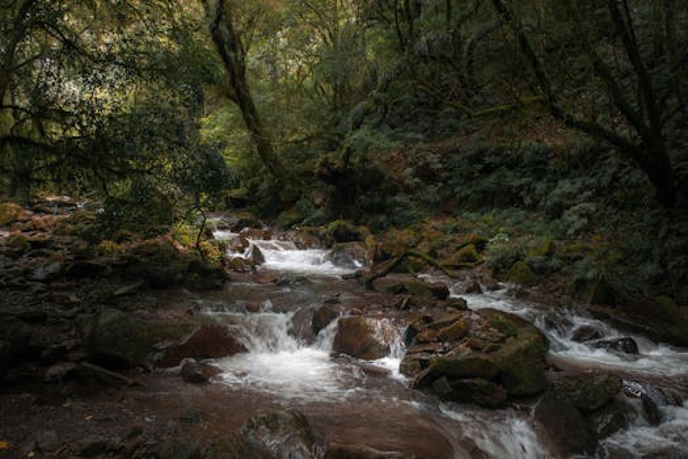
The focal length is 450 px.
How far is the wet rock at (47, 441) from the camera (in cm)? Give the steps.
Edges: (33, 444), (64, 444)
True size: about 26.9 cm
Size in the image = 64 - 33 = 31 px
Depth = focal length * true size / size in the image = 450 * 26.9 / 31 = 390.5 cm
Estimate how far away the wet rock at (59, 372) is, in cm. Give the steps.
Edges: (43, 377), (76, 364)
True size: about 40.9 cm
Size in the image = sqrt((76 - 43)^2 + (377 - 364)^2) = 35 px
Depth = focal length * true size / size in the image = 450 * 40.9 / 35 = 525.9 cm
